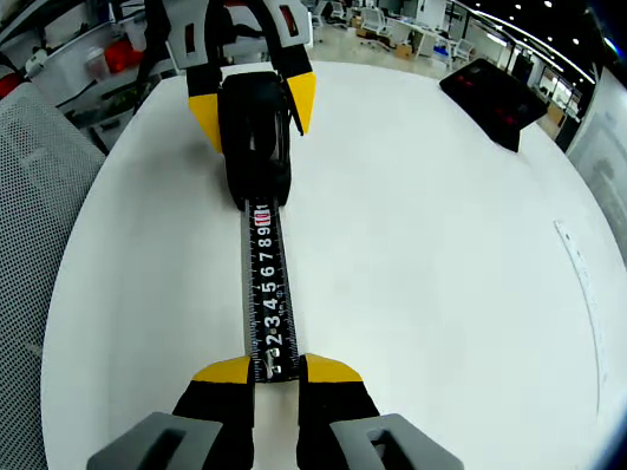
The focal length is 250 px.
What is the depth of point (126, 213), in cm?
19.4
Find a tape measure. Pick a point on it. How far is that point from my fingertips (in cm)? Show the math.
Where the fingertips would meet: at (285, 347), depth: about 12.5 cm
Tape measure: at (270, 311), depth: about 13.1 cm
Forward = object depth - fingertip depth = 13.1 - 12.5 = 0.6 cm
Right of the fingertips: about -0.8 cm
Down from the fingertips: about -1.9 cm
Total distance = sqrt(forward^2 + right^2 + down^2) = sqrt(0.6^2 + (-0.8)^2 + (-1.9)^2) = 2.1 cm
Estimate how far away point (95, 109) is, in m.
1.159
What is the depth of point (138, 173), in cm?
22.6
